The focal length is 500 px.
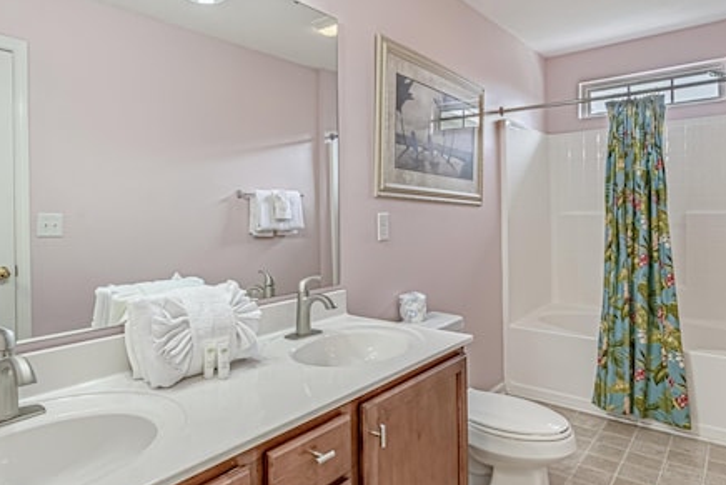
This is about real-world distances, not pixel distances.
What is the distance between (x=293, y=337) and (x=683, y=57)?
10.9 ft

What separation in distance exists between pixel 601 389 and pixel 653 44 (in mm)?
2336

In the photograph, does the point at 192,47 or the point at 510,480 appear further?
the point at 510,480

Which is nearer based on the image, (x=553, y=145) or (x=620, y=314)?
(x=620, y=314)

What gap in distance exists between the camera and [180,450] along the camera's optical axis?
2.84ft

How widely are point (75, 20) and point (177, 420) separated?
0.99 m

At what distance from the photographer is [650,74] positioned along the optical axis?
3571 millimetres

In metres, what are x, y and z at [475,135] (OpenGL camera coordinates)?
(0.64, 0.62, -2.94)

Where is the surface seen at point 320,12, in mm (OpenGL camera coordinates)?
(-167, 879, -1852)

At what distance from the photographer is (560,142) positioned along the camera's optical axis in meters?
3.93

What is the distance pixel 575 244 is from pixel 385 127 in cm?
235

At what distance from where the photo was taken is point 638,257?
2.92 meters

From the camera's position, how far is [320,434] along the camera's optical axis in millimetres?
1127

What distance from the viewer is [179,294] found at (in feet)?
4.16

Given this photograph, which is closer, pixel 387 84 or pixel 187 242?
pixel 187 242

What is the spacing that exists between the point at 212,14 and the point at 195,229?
0.68m

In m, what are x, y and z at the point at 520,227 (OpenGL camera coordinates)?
(1.05, 0.11, -3.52)

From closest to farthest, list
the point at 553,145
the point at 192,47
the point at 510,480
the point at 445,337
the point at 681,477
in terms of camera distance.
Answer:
the point at 192,47 → the point at 445,337 → the point at 510,480 → the point at 681,477 → the point at 553,145

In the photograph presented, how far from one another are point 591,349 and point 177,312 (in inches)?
105

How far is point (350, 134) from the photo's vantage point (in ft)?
6.61

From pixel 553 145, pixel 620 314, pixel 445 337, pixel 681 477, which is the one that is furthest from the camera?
pixel 553 145

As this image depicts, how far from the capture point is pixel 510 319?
11.0 ft

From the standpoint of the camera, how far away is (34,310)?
43.5 inches
